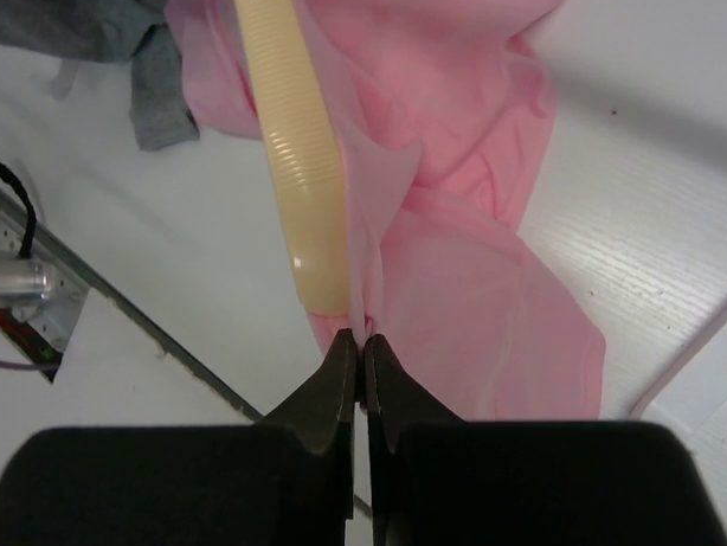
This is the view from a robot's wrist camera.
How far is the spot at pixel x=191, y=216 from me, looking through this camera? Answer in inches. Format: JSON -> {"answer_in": 18.1}
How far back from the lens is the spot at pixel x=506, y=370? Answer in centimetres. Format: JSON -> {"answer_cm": 32.5}
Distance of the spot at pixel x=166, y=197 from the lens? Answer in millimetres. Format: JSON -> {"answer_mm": 474}
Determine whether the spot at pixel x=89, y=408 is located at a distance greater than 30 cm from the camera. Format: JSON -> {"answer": true}
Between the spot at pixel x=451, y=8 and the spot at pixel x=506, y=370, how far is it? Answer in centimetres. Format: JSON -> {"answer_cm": 26.4}
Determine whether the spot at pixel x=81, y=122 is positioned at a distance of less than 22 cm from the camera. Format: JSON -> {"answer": false}
